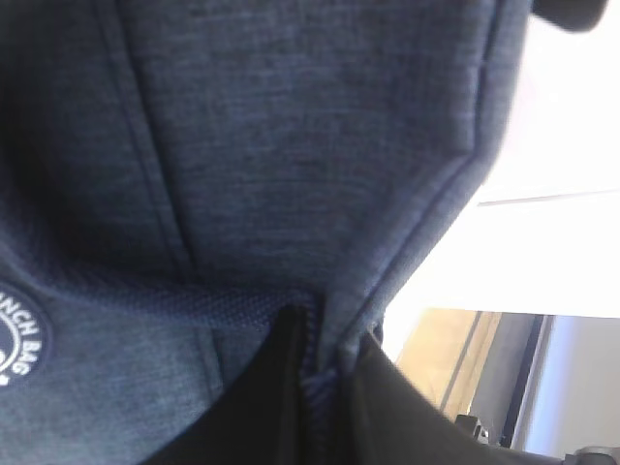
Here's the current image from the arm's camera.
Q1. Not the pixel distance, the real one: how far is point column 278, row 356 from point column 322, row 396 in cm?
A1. 1.1 centimetres.

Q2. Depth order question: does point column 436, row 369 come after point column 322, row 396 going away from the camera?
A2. Yes.

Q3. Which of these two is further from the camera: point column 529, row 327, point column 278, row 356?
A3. Point column 529, row 327.

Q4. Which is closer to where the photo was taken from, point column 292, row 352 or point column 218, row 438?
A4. Point column 218, row 438.

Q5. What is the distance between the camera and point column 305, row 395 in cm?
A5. 8.6 centimetres.

